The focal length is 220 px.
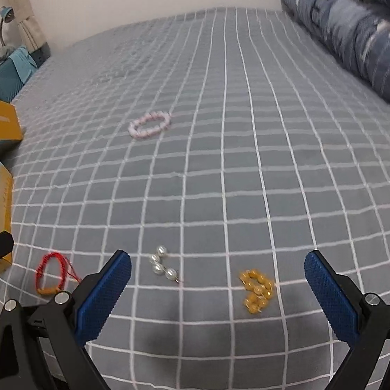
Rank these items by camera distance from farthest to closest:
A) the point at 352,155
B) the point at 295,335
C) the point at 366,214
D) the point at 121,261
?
the point at 352,155 → the point at 366,214 → the point at 295,335 → the point at 121,261

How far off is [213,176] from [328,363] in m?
0.258

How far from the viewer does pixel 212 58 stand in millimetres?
549

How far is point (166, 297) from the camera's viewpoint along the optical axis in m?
0.202

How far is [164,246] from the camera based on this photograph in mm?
234

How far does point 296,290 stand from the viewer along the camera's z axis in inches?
7.20

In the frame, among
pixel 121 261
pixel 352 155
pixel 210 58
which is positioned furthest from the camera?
pixel 210 58

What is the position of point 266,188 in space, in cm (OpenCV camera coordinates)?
(8.7, -0.7, 25.5)

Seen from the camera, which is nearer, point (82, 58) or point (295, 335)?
point (295, 335)

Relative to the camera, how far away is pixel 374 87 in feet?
1.197

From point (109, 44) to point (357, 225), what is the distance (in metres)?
1.125

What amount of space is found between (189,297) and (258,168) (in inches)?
7.09

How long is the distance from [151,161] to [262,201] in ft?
0.548

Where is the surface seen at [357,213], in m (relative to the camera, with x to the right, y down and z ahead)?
(0.198, 0.023, 0.210)

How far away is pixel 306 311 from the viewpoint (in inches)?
6.53

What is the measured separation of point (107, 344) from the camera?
0.570 ft

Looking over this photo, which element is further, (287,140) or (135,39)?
(135,39)

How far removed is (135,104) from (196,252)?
35.6 centimetres

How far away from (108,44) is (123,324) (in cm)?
109.8

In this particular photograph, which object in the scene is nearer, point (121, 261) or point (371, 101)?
point (121, 261)

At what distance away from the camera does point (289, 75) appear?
0.434 m

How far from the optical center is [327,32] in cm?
44.8

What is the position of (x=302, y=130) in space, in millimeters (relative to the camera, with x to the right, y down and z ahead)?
(169, -105, 303)
